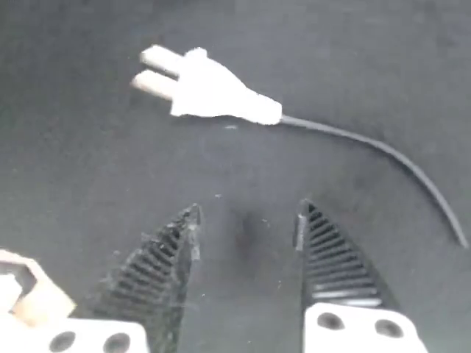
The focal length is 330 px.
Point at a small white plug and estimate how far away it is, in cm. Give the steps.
Position in the image: (207, 90)
Opposite edges: (205, 116), (210, 59)
Size in the image = sqrt((210 - 205)^2 + (116 - 59)^2) = 57 px
Physical size: about 2.2 cm
Depth = focal length * physical size / size in the image = 330 * 2.2 / 57 = 12.7 cm
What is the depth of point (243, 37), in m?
0.127
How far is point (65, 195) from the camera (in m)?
0.146
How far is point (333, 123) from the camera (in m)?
0.144
